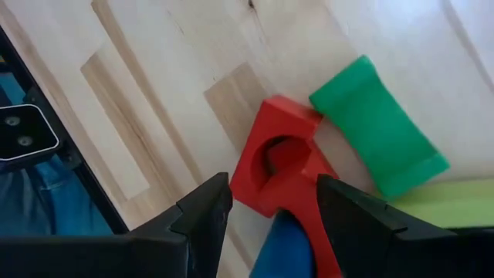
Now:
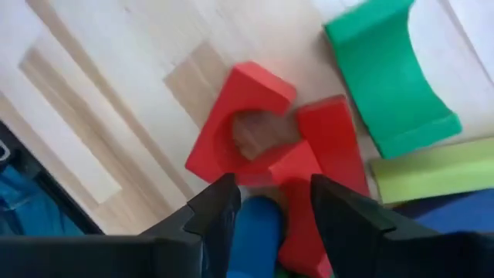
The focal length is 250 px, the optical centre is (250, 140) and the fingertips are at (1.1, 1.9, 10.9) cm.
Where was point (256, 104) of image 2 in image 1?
[288, 133]
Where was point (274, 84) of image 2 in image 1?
[305, 110]
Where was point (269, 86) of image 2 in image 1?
[299, 116]
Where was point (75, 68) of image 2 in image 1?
[127, 74]
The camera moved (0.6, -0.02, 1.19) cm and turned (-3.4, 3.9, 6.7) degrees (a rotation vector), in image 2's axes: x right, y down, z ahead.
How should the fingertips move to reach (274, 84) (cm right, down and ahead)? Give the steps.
In image 1: (305, 110)
Lens distortion: small
Corrected for the turn = (305, 110) rotated by (3.4, -3.9, -6.7) degrees = (283, 90)
Disparity in x = 283 - 274 = 9 px, too small to triangulate
Depth by eye ~ 11.5 cm
Right of the camera = (x - centre x) * depth / focal length = (274 - 250) * 11.5 / 250 = 1.1 cm
Down from the camera = (y - centre y) * depth / focal length = (84 - 140) * 11.5 / 250 = -2.6 cm
From the fingertips = (right, down, depth) - fingertips = (1.1, -2.6, 11.5) - (1.1, 1.9, 10.9) = (0.0, -4.5, 0.6) cm
Between the fingers? no
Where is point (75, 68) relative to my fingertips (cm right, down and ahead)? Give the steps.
In image 1: (127, 74)
Lens distortion: small
Corrected for the turn = (127, 74) rotated by (3.4, -3.9, -6.7) degrees = (95, 72)
Disparity in x = 95 - 75 = 20 px
Pixels from centre = 95 - 250 = -155 px
Depth = (focal length * move right - pixels from centre * move ahead) / disparity = (250 * 0.6 - (-155) * 1.19) / 20 = (150 - (-184.45)) / 20 = 334.45 / 20 = 16.7 cm
Right of the camera ~ -11.9 cm
Down from the camera ~ -4.9 cm
From the fingertips = (right, down, depth) - fingertips = (-11.9, -4.9, 16.7) - (1.1, 1.9, 10.9) = (-13.0, -6.8, 5.8) cm
Between the fingers? no
